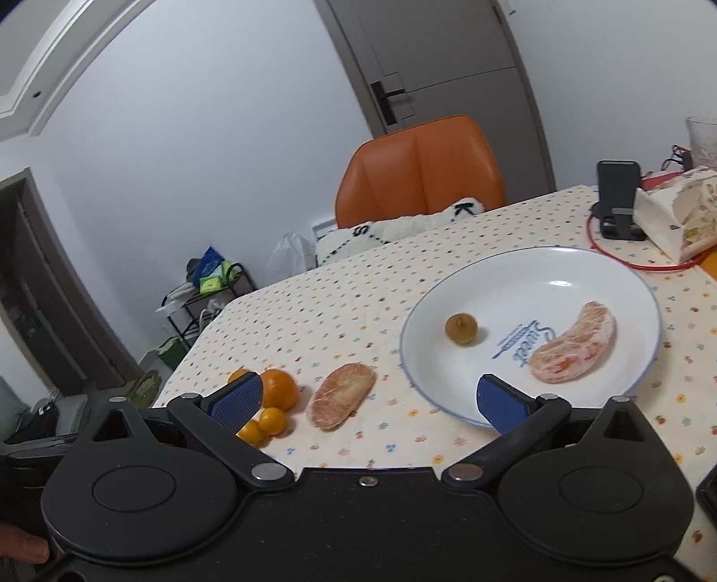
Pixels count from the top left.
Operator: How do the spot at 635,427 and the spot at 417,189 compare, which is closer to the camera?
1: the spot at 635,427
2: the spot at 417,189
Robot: 1
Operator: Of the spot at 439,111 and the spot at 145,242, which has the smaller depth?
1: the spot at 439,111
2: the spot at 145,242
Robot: 1
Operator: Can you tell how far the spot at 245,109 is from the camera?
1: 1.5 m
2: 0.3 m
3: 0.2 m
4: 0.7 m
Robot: 1
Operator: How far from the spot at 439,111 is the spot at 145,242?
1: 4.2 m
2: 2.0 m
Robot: 2
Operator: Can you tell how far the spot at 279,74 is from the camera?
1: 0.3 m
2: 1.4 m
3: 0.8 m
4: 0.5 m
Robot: 2
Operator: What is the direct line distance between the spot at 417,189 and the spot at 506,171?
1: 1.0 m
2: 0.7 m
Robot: 1
